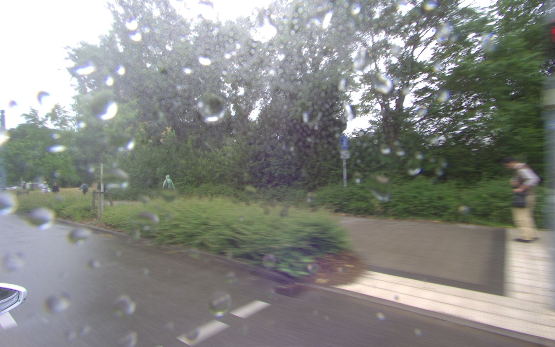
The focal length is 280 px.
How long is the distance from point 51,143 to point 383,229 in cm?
6060

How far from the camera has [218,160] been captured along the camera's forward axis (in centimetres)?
1750

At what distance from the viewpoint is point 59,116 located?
51535mm

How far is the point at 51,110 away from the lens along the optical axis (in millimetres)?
49531

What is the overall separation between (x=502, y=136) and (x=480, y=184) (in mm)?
3185

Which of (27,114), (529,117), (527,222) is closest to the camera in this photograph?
(527,222)

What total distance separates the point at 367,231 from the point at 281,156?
22.9ft

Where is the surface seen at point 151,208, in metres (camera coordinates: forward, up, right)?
(7.69, -0.77, -3.42)

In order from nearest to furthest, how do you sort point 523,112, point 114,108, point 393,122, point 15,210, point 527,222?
1. point 527,222
2. point 523,112
3. point 114,108
4. point 393,122
5. point 15,210

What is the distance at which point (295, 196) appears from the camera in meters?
12.8

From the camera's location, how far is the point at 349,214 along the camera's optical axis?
10.8 m

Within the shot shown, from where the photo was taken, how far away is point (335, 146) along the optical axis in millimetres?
13499

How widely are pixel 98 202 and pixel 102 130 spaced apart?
10.7 ft

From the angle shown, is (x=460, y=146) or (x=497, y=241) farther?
(x=460, y=146)

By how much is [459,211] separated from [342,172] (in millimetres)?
4590

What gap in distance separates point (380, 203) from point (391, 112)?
6017 millimetres

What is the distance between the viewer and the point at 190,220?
6.31 meters

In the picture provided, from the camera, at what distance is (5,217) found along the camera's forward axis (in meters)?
13.4

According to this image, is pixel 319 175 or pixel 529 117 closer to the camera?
pixel 529 117

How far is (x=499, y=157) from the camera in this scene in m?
9.12

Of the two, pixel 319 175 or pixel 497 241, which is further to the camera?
pixel 319 175

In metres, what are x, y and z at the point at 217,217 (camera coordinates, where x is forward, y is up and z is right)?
(6.18, -0.81, -1.31)

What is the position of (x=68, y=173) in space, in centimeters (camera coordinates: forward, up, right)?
(4509, 86, -3332)
